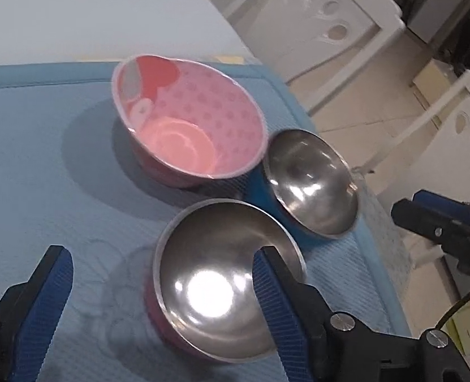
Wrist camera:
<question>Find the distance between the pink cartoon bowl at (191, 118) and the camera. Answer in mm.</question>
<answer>355 mm</answer>
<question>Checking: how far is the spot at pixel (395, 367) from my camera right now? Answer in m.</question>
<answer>0.073 m</answer>
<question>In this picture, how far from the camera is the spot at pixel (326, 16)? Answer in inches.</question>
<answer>26.9 in</answer>
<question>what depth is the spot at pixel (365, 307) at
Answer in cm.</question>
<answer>35.7 cm</answer>
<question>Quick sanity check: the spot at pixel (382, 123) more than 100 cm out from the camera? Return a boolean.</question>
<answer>true</answer>
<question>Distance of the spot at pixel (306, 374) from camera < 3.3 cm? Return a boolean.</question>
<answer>false</answer>
